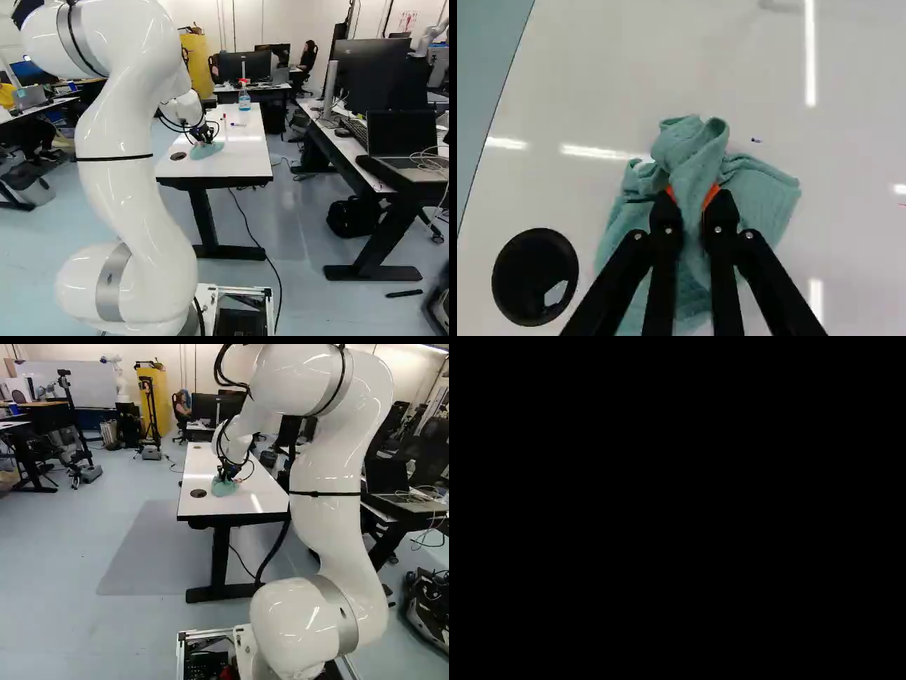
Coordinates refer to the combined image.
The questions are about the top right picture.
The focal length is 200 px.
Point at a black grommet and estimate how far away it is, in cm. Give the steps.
Pixel: (535, 277)
Edge pixels: (535, 228), (535, 326)
Span in the image = 326 - 228 = 98 px
Real span: about 9.1 cm
Distance = focal length * real span / span in the image = 200 * 9.1 / 98 = 18.6 cm
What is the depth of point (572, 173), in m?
0.219
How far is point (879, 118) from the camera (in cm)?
23.1
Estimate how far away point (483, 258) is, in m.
0.199
